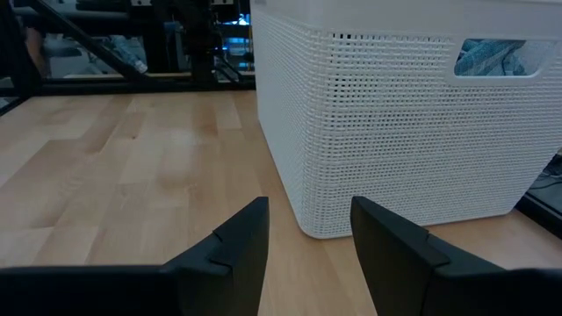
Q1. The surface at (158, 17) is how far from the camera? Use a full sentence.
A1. The z-distance from the camera to the surface at (158, 17) is 480 millimetres.

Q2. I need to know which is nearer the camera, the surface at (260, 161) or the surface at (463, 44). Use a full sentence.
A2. Of the surface at (463, 44) and the surface at (260, 161), the one nearer the lens is the surface at (463, 44).

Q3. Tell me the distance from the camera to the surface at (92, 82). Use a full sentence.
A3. The surface at (92, 82) sits 678 millimetres from the camera.

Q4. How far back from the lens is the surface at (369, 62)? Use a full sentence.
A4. The distance between the lens and the surface at (369, 62) is 194 millimetres.

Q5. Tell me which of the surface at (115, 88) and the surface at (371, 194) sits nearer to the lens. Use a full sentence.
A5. Comparing how far the surface at (115, 88) and the surface at (371, 194) are from the camera, the nearer is the surface at (371, 194).

